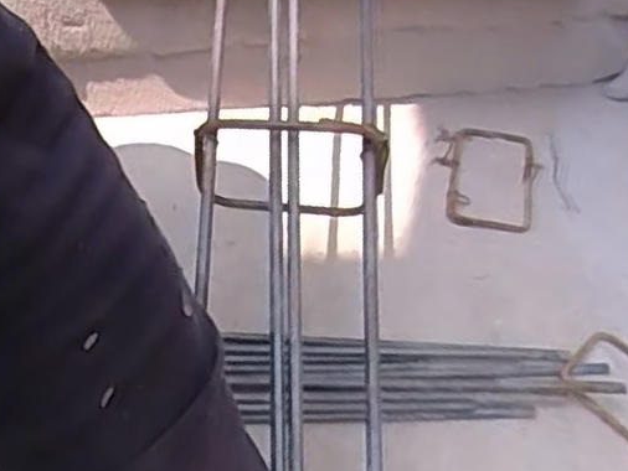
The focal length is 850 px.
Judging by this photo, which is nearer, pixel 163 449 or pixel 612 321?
pixel 163 449

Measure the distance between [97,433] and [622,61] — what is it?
0.615 metres

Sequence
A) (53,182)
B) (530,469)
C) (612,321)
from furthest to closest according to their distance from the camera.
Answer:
(612,321), (530,469), (53,182)

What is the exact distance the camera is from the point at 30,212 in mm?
241

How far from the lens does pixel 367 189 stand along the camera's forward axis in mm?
451

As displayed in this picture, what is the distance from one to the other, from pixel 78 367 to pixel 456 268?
43.2cm

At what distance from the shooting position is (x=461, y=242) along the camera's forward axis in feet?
2.178

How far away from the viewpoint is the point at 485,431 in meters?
0.569

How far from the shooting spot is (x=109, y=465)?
25.1 cm

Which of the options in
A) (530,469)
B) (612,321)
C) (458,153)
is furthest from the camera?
(458,153)

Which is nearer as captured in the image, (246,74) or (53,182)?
(53,182)

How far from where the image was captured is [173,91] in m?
0.720

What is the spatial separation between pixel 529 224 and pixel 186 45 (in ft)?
0.988

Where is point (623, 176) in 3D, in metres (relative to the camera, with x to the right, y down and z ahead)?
(0.242, -0.047, 0.685)

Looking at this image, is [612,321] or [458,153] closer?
[612,321]

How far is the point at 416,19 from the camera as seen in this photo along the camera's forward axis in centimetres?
67.0

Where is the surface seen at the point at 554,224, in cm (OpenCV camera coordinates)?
(18.3, -0.9, 66.8)

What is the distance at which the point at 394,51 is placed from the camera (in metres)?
0.707

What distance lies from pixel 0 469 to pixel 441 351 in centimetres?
37.4

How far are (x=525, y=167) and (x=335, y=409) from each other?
262mm

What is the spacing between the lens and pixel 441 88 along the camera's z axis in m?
0.748

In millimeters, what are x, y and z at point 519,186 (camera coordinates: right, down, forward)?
(161, -39, 681)

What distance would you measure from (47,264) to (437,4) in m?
0.481
